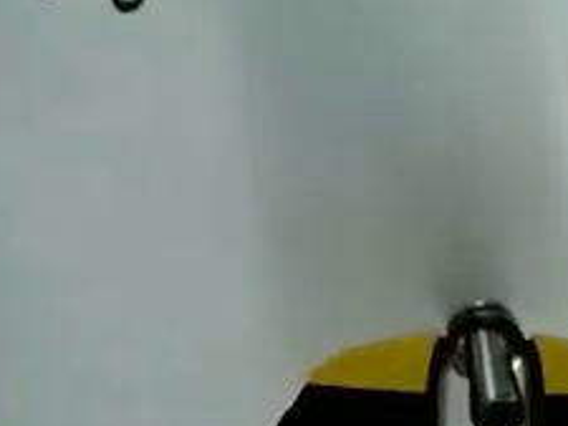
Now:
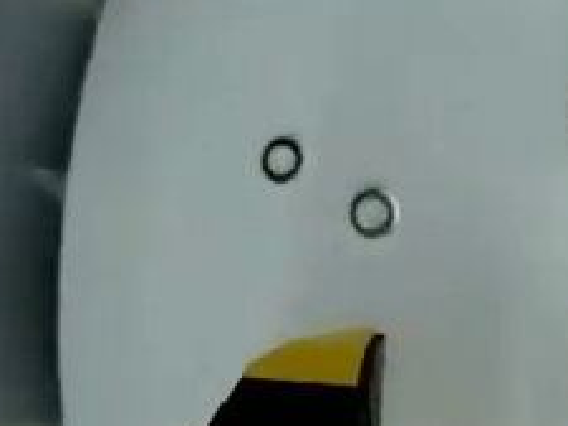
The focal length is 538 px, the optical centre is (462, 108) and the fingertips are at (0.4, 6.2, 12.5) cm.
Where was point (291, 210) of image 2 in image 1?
[67, 15]
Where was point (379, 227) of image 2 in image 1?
out of view
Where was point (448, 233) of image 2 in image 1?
out of view
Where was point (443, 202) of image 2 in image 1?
out of view
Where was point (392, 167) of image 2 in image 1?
out of view
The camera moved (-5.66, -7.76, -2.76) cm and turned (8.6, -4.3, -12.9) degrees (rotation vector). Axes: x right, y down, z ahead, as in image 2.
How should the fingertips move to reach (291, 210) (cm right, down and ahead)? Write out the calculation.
Same point in image 1: (67, 15)
Lens distortion: too large to triangulate
Depth by eye ≈ 19.8 cm
Right of the camera ≈ -6.6 cm
Down from the camera ≈ 3.9 cm
Offset = (right, down, depth) - fingertips = (-6.6, 3.9, 19.8) - (0.4, 6.2, 12.5) = (-7.0, -2.3, 7.3) cm
Between the fingers? no
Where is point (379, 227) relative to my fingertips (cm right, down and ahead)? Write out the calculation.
Same point in image 1: out of view, so can't triangulate
Depth by eye ≈ 19.5 cm
Right of the camera = (x - centre x) · depth / focal length = (379 - 462) · 19.5 / 538 = -3.0 cm
Down from the camera = (y - centre y) · depth / focal length = (227 - 108) · 19.5 / 538 = 4.3 cm
Offset = (right, down, depth) - fingertips = (-3.0, 4.3, 19.5) - (0.4, 6.2, 12.5) = (-3.4, -1.9, 7.0) cm
Between the fingers? no
